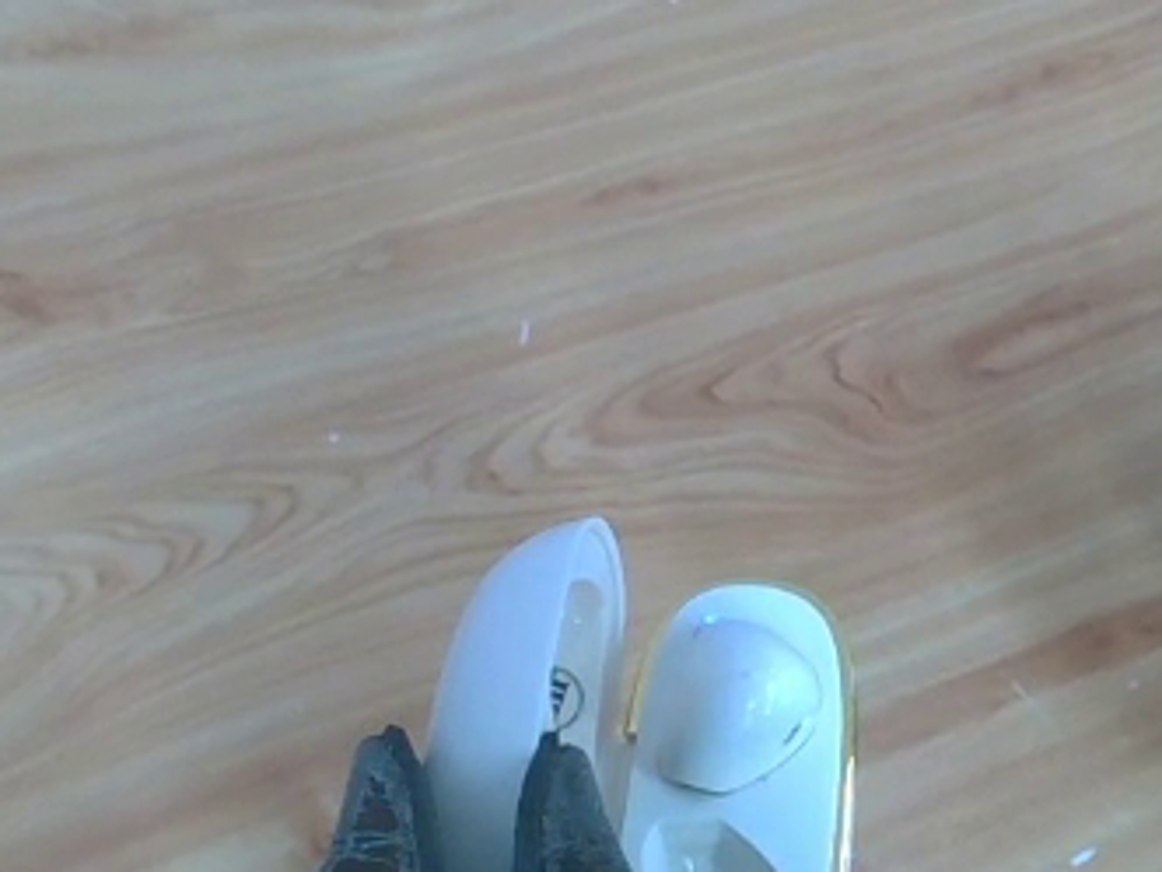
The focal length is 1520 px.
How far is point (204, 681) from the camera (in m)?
0.41
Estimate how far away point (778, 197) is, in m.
0.47
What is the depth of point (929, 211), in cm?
47.4
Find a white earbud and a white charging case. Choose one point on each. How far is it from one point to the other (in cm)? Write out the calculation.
White earbud: pixel (740, 695), depth ≈ 15.3 cm
White charging case: pixel (740, 859), depth ≈ 14.8 cm
Offset in the image plane ≈ 1.6 cm
Depth offset = 15.3 - 14.8 = 0.5 cm
Distance = √(offset in the image plane² + depth offset²) = √(1.6² + 0.5²) = 1.7 cm
